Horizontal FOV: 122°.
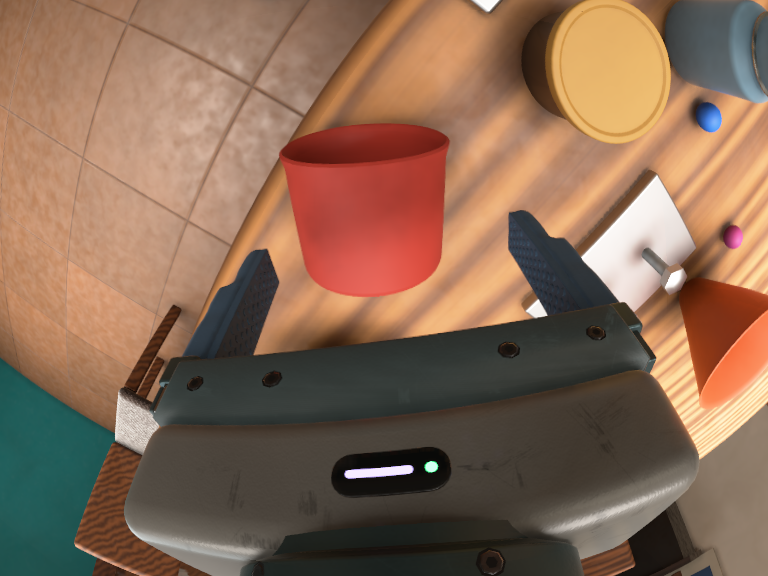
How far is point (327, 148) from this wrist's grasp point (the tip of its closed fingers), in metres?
0.11

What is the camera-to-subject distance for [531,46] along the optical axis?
185 millimetres

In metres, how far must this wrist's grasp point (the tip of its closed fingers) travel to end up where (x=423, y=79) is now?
0.14

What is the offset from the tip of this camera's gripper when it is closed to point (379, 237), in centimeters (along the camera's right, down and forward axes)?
(-0.5, -0.7, 1.9)

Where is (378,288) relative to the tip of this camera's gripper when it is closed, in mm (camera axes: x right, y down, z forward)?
(-5, 19, 39)

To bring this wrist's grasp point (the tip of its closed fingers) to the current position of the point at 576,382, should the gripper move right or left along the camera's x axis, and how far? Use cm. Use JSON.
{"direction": "right", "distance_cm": 3.5}

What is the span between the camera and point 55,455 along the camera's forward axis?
4.852 feet

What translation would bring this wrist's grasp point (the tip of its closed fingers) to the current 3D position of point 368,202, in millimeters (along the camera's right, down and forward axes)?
(-10, -22, 6)

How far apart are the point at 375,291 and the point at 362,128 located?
116 millimetres

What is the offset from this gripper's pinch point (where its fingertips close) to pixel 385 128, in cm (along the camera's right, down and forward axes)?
(-0.1, -9.0, 6.7)

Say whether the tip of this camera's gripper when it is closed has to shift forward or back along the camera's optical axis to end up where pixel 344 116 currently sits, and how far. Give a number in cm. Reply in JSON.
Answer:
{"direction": "forward", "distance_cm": 6.7}

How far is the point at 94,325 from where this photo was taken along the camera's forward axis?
1341mm

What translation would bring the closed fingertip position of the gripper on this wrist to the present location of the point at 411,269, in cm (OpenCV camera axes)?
(1.3, 0.8, 3.8)

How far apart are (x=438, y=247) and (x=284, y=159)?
0.10m

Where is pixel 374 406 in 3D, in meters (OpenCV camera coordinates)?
(-0.002, 0.022, 0.064)

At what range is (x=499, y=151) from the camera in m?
0.25

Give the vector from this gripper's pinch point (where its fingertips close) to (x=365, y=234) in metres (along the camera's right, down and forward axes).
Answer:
(-0.012, -0.008, 0.017)

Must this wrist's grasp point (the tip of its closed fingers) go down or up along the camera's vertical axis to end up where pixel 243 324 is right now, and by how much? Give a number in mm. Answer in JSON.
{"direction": "down", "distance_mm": 32}

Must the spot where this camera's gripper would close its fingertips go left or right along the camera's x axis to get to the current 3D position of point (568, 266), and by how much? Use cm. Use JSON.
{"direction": "right", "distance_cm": 6.0}

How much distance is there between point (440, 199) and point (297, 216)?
0.264 feet
